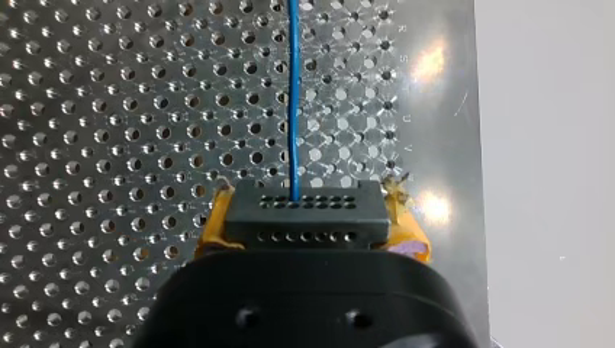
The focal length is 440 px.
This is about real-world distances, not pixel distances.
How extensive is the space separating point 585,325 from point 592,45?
0.207 meters

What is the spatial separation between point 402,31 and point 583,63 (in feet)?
0.446

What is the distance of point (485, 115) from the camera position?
32.0cm

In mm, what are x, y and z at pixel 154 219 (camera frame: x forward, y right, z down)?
(301, -107, 23)

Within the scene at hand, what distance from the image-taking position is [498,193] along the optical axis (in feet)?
1.061

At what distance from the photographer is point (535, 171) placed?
1.062 ft

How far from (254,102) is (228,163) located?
4.6 cm

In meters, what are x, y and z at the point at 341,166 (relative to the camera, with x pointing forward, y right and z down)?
(0.306, 0.023, -0.014)

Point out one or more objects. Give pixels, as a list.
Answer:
- blue cable (292, 93)
- black connector (302, 212)

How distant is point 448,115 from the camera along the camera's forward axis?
0.309 m

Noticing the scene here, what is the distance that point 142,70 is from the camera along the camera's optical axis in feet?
0.976

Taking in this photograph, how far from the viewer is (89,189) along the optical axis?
0.983 ft

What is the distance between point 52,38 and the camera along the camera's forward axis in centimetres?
29.5

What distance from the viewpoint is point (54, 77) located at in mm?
296

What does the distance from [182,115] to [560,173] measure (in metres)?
0.276
